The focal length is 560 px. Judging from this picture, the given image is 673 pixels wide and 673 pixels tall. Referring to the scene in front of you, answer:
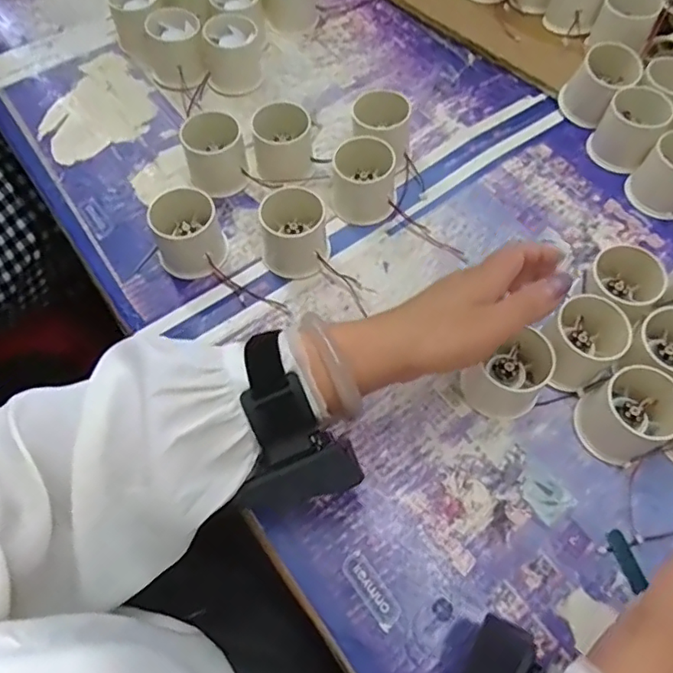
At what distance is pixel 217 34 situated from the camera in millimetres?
542

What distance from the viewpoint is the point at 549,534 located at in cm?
36.9

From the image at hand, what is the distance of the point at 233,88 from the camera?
0.568 m

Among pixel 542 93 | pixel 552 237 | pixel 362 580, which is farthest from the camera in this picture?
pixel 542 93

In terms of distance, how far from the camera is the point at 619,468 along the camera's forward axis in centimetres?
38.7

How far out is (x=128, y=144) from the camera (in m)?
0.527

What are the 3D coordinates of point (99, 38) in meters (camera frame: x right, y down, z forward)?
(-0.256, -0.322, 0.605)

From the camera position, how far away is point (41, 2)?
2.024 ft

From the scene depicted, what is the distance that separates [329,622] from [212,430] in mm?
144

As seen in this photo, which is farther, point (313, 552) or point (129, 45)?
point (129, 45)

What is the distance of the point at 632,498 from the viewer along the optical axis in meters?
0.378

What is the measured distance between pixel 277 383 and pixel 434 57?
43.9 cm

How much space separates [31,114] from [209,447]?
0.433 metres

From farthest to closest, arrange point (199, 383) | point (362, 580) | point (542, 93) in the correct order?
point (542, 93) → point (362, 580) → point (199, 383)

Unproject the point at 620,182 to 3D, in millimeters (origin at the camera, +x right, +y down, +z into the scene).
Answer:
(253, -137, 499)

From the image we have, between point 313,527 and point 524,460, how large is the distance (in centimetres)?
15.4

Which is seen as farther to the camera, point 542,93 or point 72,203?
point 542,93

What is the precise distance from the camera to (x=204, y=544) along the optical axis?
459 mm

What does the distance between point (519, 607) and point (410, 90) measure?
46.5 cm

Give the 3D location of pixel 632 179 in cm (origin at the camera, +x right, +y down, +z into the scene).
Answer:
(26.0, -13.8, 49.3)

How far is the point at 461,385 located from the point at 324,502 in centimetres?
13.2

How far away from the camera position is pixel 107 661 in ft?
0.770

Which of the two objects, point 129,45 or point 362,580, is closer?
point 362,580
